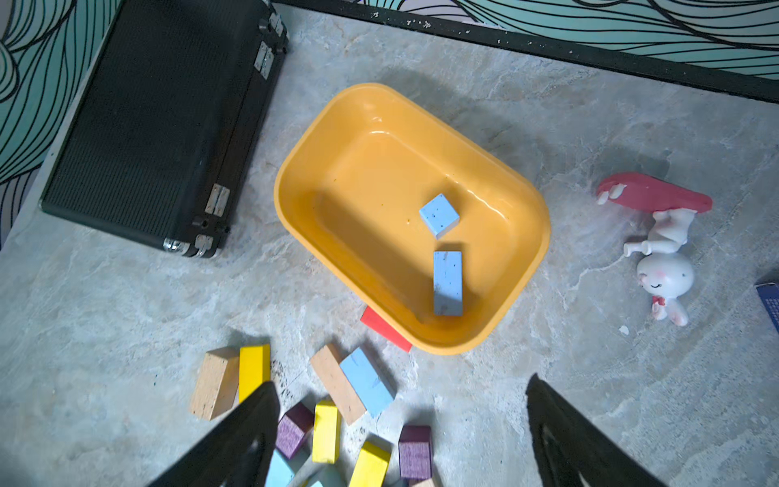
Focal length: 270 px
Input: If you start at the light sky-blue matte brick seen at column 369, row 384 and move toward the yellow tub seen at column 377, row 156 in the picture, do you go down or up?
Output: up
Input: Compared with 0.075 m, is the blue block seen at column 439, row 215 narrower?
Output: yep
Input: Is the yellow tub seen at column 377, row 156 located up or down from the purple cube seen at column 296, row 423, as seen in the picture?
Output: up
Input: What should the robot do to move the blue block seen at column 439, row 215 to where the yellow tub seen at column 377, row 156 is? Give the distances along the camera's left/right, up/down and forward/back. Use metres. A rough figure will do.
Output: left 0.07 m, up 0.07 m, forward 0.05 m
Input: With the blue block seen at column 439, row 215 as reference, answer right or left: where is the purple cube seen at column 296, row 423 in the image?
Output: left
